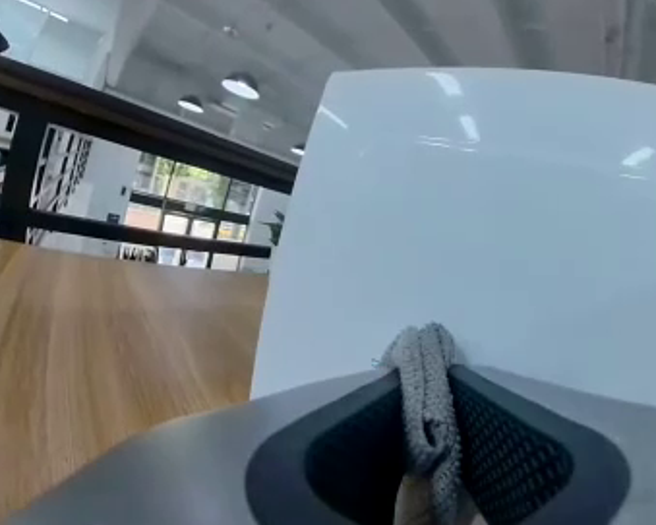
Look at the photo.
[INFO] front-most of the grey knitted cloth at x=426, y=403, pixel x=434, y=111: the grey knitted cloth at x=426, y=403
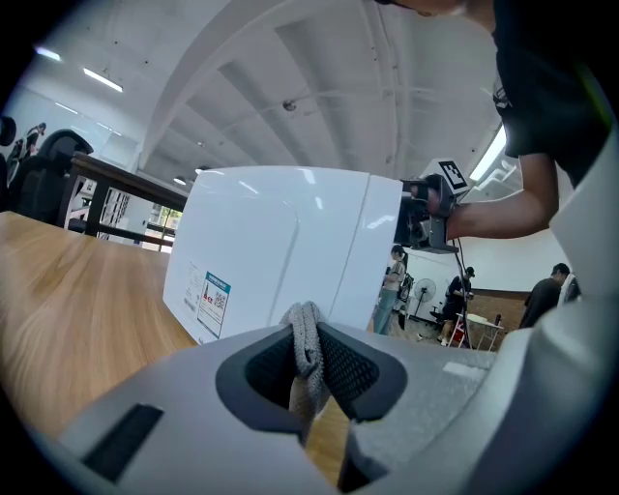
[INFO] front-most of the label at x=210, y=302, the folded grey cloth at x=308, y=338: the folded grey cloth
